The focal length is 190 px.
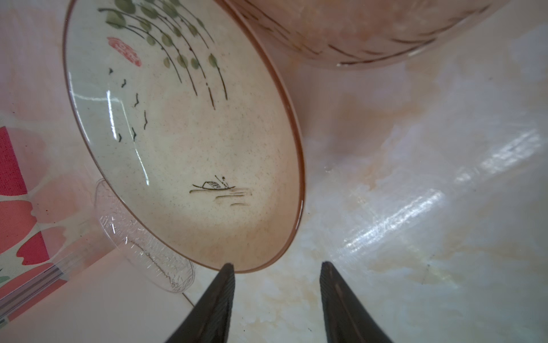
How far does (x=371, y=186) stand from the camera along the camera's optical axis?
111 millimetres

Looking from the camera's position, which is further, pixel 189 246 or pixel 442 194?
pixel 189 246

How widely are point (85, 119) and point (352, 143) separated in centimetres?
18.5

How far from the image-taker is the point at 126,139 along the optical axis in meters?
0.156

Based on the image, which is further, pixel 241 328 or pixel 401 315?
pixel 241 328

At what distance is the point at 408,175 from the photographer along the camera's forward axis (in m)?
0.101

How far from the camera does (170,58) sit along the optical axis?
0.122m

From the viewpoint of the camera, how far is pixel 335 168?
11.5cm

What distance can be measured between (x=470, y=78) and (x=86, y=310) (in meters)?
0.372

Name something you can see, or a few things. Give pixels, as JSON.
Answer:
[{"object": "brown glass plate", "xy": [370, 29]}]

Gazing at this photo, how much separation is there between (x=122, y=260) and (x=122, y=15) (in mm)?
282

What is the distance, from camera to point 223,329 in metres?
0.078

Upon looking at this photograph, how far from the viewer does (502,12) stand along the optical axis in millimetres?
67

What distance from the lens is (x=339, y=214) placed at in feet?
0.416

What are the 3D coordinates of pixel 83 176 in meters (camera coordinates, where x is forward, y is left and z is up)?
(0.258, 0.261, -0.016)

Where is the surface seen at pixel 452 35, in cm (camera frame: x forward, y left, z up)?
(7.4, -6.8, 4.7)

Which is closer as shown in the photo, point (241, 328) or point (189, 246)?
point (189, 246)

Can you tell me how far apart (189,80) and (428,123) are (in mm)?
136
